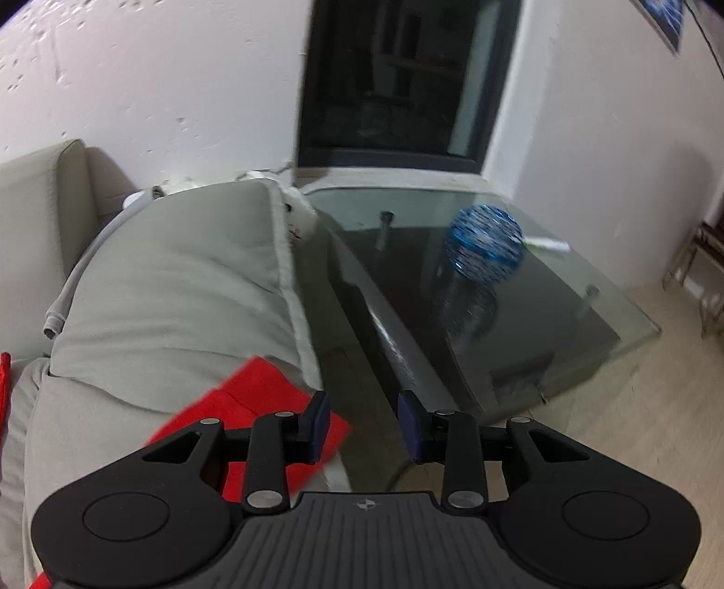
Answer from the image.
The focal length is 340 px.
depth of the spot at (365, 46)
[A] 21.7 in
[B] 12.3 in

A

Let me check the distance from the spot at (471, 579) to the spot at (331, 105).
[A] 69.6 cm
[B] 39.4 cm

A

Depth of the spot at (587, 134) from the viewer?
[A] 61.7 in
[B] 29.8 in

B

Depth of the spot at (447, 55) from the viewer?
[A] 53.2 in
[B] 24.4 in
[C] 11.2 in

B

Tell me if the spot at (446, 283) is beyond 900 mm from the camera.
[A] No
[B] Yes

A

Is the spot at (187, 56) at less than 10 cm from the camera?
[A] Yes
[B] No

B

